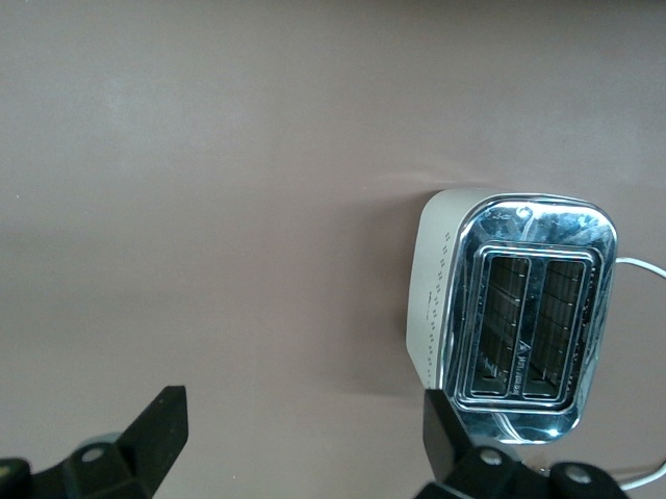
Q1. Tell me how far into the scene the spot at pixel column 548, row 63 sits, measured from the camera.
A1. roughly 19.7 inches

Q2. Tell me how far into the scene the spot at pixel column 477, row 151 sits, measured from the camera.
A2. roughly 20.4 inches

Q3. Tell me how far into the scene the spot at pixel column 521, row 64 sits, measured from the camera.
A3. roughly 19.7 inches

